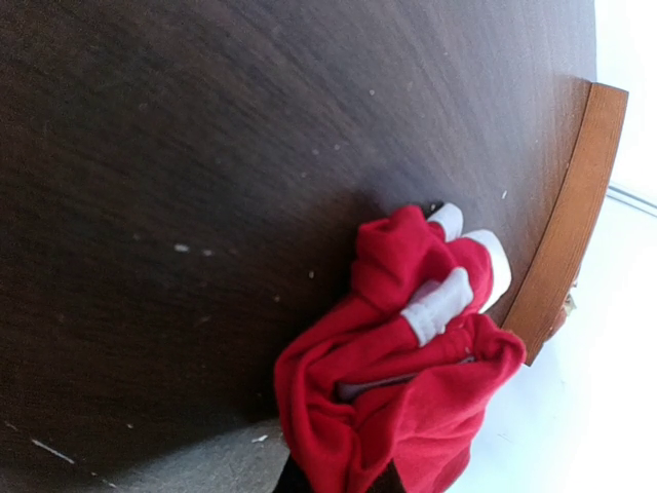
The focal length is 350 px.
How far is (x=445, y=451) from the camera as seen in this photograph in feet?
0.256

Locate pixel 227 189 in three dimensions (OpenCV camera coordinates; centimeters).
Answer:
(-1.9, -1.1, 5.6)

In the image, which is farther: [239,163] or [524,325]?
[524,325]

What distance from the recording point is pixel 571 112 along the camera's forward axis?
0.247m

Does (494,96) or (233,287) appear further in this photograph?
(494,96)

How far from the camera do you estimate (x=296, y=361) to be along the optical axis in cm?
7.7

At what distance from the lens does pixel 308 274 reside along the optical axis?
8.0cm

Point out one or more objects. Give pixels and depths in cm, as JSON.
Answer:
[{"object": "red cloth", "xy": [411, 390], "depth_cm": 7.1}]

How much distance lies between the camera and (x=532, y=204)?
0.758ft

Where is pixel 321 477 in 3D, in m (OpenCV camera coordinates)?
(-0.003, 0.046, 0.063)

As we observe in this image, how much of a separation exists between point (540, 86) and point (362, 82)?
0.154 m

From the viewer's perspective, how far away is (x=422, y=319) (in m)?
0.079

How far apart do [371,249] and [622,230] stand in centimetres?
76.2

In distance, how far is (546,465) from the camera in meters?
0.543

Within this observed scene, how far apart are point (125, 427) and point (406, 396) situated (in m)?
0.061

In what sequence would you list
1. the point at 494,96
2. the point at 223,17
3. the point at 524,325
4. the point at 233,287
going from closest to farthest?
the point at 223,17 → the point at 233,287 → the point at 494,96 → the point at 524,325

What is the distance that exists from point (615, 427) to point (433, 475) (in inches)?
28.84

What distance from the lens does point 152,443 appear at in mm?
64
